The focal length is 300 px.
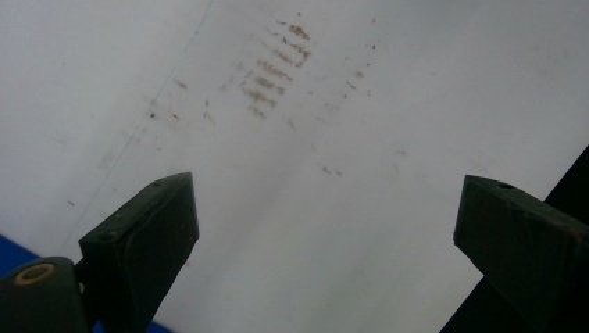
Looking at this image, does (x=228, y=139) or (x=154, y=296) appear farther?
(x=228, y=139)

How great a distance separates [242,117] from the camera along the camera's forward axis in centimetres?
23.4

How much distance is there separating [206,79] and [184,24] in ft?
0.14

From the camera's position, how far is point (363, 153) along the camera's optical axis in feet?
0.80

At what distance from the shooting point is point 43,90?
0.707ft

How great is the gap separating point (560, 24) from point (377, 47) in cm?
14.9

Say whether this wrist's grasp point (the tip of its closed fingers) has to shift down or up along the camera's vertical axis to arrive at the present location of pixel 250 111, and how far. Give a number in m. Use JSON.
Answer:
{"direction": "up", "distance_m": 0.051}

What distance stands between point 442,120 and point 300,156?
11.9cm

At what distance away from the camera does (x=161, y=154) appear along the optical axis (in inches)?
9.08

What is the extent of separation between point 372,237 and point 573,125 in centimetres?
19.3

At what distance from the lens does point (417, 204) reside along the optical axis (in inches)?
9.90

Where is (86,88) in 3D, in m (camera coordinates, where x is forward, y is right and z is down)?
(0.219, -0.152, -0.058)

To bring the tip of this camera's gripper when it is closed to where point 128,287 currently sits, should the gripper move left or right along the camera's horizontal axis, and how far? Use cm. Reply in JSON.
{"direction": "left", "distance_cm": 4.3}

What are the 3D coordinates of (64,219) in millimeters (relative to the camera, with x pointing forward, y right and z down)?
(227, -175, 40)

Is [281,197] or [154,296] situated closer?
[154,296]

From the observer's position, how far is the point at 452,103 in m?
0.24

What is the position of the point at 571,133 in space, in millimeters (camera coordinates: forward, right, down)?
(252, 233, -28)

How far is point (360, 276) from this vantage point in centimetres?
25.5

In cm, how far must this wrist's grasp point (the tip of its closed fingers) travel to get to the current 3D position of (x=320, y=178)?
13.1

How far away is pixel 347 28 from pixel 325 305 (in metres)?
0.23

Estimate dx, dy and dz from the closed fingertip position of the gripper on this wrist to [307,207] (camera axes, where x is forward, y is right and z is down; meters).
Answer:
(0.132, 0.001, 0.025)

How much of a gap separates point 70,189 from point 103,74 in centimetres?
9.0

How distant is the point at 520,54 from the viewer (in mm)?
242

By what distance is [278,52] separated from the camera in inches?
9.11

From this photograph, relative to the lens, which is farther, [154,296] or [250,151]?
[250,151]
